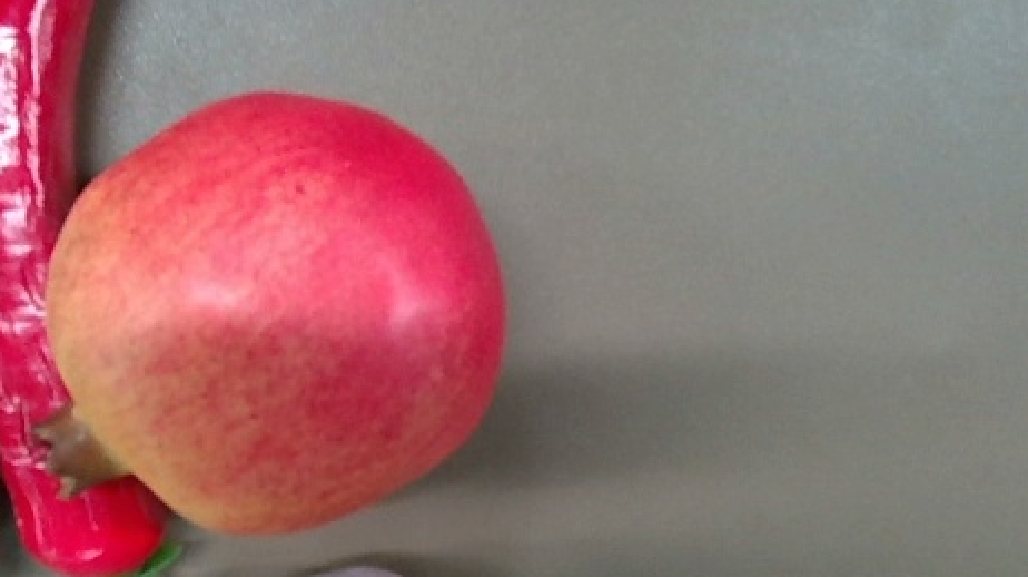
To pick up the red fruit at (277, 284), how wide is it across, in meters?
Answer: About 0.073 meters
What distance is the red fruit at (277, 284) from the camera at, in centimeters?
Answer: About 12.5 centimeters
